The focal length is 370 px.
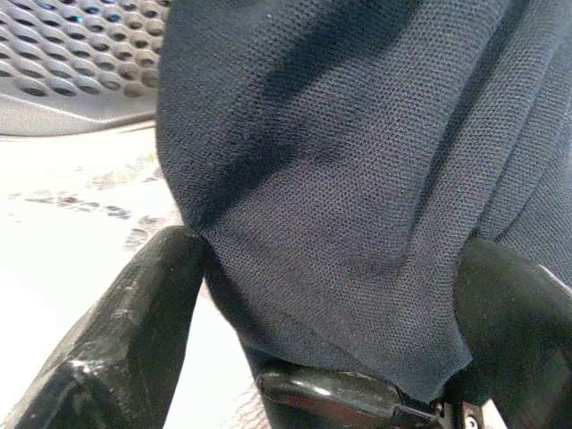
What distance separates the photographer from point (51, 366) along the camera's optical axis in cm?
5.4

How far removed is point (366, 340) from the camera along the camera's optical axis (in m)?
0.10

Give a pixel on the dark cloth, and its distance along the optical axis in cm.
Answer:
(339, 179), 8.5 cm

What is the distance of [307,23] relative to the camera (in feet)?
0.23

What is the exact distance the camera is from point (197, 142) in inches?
3.16

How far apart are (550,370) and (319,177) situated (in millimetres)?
57

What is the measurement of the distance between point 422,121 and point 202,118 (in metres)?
0.05

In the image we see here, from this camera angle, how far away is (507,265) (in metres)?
0.08

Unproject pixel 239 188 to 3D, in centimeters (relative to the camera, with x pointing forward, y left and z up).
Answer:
(8.8, 1.2, 0.6)

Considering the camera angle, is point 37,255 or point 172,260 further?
point 37,255

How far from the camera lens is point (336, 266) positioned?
94mm

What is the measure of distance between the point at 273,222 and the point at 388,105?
37 millimetres

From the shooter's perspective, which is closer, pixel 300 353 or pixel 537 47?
pixel 537 47

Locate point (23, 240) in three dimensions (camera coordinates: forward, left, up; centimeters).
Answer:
(11.8, 8.7, -0.9)

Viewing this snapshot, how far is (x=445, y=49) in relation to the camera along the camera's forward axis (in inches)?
2.92

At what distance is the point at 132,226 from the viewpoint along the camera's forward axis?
5.14 inches

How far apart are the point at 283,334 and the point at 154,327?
5.3 cm
